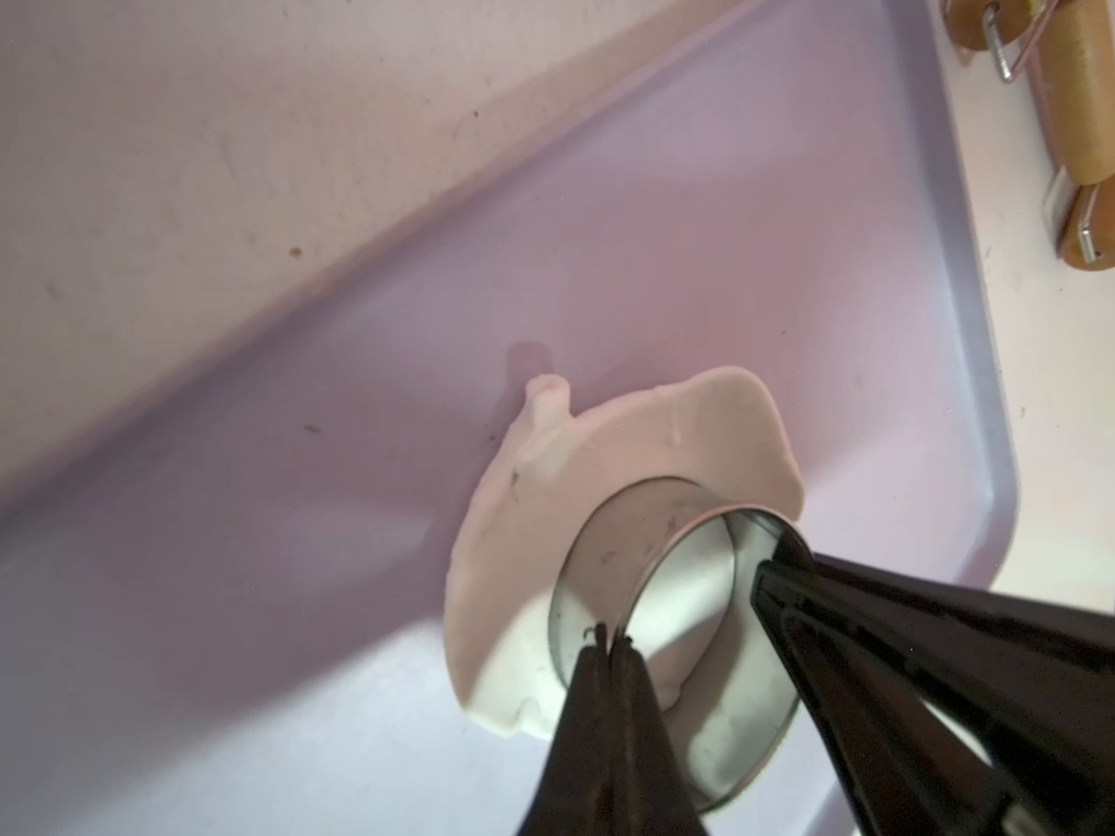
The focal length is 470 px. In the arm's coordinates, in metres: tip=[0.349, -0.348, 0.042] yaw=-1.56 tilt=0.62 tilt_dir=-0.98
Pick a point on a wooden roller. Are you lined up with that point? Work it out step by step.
Wooden roller: at (1084, 109)
Spot straight below the gripper: (562, 626)
Gap right in the image ≈ 0.256 m
Gap up in the image ≈ 0.157 m
Image right, in the arm's axes = (cos(yaw), sin(yaw)) = (cos(-1.56), sin(-1.56)) = (0.011, -1.000)
Image up, in the arm's axes = (-sin(yaw), cos(yaw)) = (1.000, 0.011)
Move = gap right × image right + gap up × image up = 0.256 × (0.011, -1.000) + 0.157 × (1.000, 0.011) = (0.160, -0.254) m
Goal = tip + move = (0.349, -0.348) + (0.160, -0.254) = (0.509, -0.602) m
Distance to move = √(0.160² + (-0.254)²) = 0.300 m
Lined up (within 0.02 m)? 0.300 ≥ 0.02, so no
